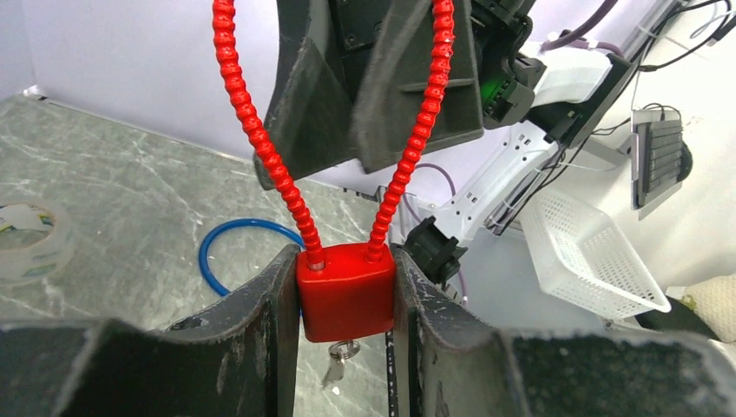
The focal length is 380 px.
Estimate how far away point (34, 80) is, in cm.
71.0
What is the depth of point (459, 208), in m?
0.54
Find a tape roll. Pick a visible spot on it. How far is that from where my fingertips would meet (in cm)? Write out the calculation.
Where the fingertips would meet: pixel (351, 255), depth ~ 14.9 cm
Tape roll: pixel (31, 261), depth ~ 43.0 cm
Ahead = object depth - fingertip depth = 43.0 - 14.9 = 28.1 cm
Right of the fingertips ~ -38.3 cm
Down from the fingertips ~ 4.1 cm
Total distance = sqrt(ahead**2 + right**2 + down**2) = sqrt(28.1**2 + (-38.3)**2 + 4.1**2) = 47.7 cm
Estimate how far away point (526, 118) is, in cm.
50.4
